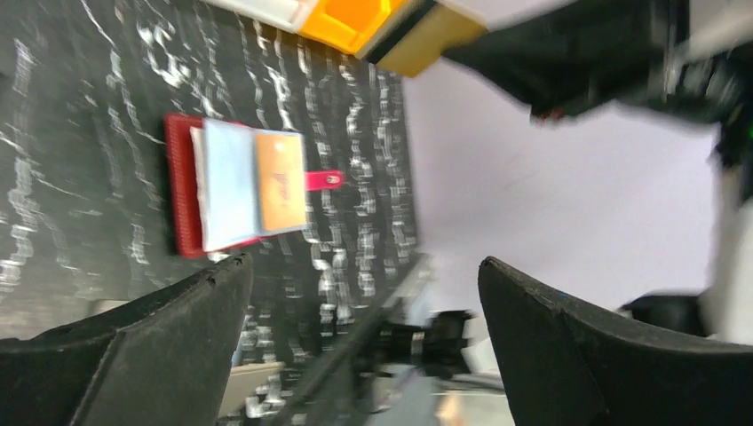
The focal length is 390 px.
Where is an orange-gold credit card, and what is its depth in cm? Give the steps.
Location: (281, 161)
Endpoints: (278, 133), (285, 231)
Apparent size = sqrt((285 - 278)^2 + (231 - 133)^2) = 98 px
True size: about 9.1 cm
Distance = focal length * true size / apparent size = 390 * 9.1 / 98 = 36.2 cm
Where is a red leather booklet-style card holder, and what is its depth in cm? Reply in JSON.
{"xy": [325, 179], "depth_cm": 43.8}
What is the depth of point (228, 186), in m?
0.30
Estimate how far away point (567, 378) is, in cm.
8.3
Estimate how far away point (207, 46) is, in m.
0.31
